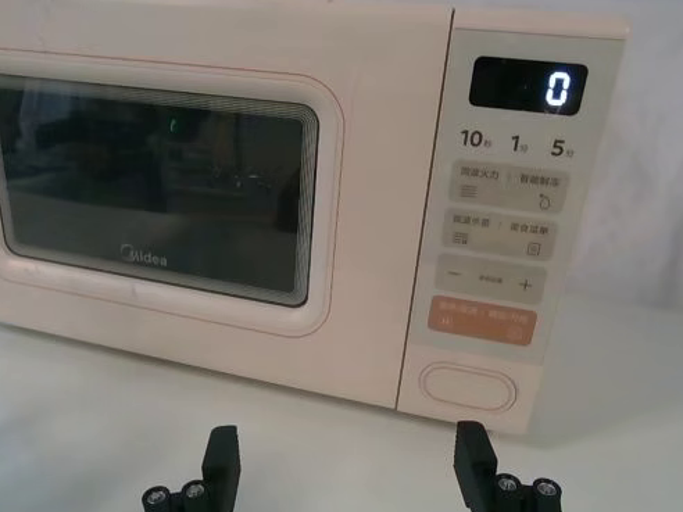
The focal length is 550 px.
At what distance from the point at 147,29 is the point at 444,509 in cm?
30.9

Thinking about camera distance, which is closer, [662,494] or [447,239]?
[447,239]

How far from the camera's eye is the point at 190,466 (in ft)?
1.009

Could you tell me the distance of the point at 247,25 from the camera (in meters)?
0.284

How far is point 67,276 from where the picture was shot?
375mm

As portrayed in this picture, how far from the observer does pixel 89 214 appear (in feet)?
1.172

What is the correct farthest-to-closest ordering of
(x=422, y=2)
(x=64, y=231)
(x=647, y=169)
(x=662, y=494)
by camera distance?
(x=647, y=169) > (x=64, y=231) > (x=662, y=494) > (x=422, y=2)

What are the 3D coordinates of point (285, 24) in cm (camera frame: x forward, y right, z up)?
(28.1, -2.9, 12.0)

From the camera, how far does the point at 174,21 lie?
0.291 meters

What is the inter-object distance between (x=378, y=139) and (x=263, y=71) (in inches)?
2.83

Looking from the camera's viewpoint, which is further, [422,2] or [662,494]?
[662,494]

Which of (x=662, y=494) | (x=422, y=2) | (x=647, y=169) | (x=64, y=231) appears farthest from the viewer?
(x=647, y=169)

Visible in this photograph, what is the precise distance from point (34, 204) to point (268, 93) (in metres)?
0.190

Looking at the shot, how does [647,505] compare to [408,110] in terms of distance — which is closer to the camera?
[408,110]

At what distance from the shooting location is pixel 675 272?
0.618 metres

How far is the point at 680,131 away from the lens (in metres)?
0.575

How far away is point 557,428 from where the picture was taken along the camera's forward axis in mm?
370

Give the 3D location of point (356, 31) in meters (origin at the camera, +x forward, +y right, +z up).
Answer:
(0.276, 0.007, 0.113)

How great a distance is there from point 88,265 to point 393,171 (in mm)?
224

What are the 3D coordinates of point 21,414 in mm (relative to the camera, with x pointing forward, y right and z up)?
(333, -201, -100)

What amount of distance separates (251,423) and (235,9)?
24.4 cm

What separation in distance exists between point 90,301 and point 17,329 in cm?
9.2

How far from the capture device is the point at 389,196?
303mm
